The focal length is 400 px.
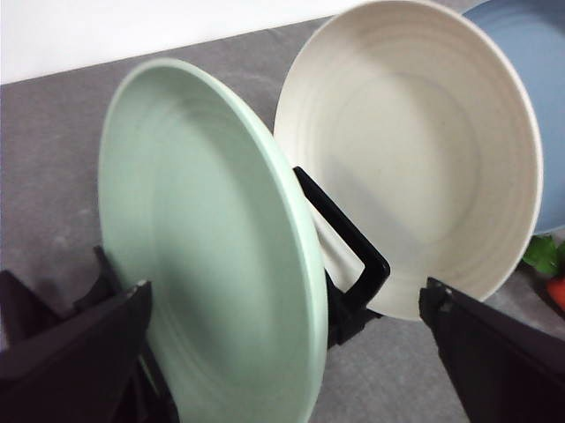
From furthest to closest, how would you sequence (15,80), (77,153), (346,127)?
(15,80) → (77,153) → (346,127)

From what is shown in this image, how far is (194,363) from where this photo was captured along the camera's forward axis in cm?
24.3

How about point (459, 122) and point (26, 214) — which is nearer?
point (459, 122)

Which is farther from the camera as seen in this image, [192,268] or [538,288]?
[538,288]

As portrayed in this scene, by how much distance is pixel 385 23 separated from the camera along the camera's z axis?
240mm

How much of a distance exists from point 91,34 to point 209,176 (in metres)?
0.331

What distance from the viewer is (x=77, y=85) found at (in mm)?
463

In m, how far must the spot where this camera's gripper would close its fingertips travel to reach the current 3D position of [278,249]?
0.043

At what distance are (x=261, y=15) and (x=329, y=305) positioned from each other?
0.427 metres

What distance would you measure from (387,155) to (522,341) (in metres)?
0.207

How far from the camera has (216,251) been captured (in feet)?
0.728

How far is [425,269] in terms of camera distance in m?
0.267

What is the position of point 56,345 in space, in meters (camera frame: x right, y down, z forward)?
(-0.051, 0.030, 0.089)

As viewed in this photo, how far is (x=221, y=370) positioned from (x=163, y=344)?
4.3 centimetres

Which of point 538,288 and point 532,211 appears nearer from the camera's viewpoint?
point 532,211

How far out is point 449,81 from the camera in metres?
0.223

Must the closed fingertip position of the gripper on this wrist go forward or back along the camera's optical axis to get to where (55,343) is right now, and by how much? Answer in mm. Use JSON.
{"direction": "back", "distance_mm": 42}

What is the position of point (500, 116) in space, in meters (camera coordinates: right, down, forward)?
(0.104, -0.047, 0.199)

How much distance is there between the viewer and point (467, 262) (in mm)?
234

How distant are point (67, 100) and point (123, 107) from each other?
0.274 meters

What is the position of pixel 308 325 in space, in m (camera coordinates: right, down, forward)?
(0.007, 0.041, 0.143)

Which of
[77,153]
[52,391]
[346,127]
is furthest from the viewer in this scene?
[77,153]

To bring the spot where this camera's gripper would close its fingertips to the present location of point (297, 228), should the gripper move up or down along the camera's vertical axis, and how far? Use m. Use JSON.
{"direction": "up", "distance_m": 0.021}

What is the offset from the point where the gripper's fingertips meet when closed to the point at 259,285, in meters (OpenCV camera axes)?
(-0.015, 0.009, 0.063)

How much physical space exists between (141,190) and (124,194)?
12mm

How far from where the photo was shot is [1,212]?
34.6cm

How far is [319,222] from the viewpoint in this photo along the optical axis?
1.109 ft
